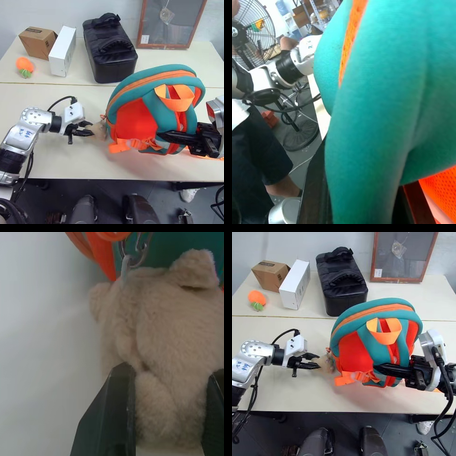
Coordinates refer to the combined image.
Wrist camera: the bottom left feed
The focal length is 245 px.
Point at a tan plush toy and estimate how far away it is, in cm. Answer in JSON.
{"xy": [170, 362], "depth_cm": 8.1}
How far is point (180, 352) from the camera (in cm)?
8.1
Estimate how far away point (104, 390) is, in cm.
7.1
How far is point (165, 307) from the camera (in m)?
0.09
